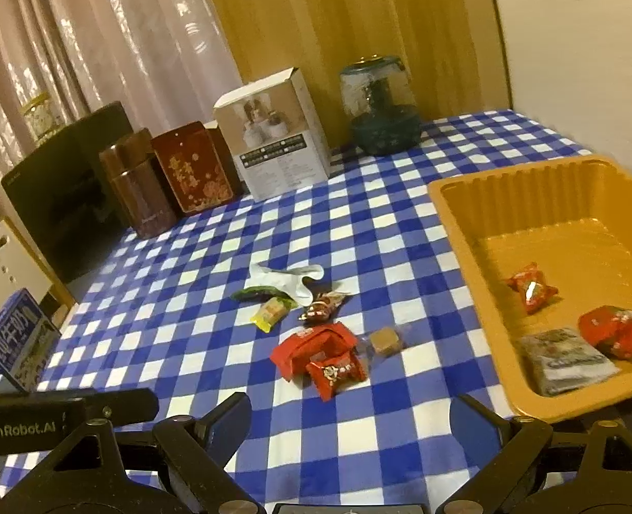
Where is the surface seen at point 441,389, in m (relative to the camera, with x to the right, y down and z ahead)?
(0.089, 0.093, 0.250)

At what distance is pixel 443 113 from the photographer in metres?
0.709

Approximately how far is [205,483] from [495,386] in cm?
23.2

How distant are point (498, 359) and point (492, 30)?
704 mm

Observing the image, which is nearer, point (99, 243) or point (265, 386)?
point (265, 386)

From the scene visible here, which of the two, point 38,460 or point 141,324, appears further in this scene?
point 141,324

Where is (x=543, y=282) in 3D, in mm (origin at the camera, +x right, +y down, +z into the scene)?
(189, 17, 280)

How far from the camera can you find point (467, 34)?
61.5 cm

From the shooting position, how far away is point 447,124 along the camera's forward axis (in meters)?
0.687

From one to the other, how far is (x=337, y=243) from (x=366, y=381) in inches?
8.28

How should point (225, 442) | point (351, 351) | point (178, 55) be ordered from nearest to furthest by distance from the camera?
1. point (225, 442)
2. point (351, 351)
3. point (178, 55)

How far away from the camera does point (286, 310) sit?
384 mm

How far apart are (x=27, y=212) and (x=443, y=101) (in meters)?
1.067

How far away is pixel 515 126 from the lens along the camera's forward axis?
60.2cm

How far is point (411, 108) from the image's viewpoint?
60.5 centimetres

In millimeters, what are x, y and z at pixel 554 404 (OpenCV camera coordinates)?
(114, 68, 148)

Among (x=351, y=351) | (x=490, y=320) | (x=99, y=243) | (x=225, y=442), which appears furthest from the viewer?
(x=99, y=243)

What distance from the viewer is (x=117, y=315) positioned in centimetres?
49.9

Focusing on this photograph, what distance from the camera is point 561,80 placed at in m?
0.481

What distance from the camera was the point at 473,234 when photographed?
370 millimetres

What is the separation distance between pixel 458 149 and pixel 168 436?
0.607 m

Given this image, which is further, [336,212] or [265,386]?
[336,212]

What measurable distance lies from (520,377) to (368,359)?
144mm
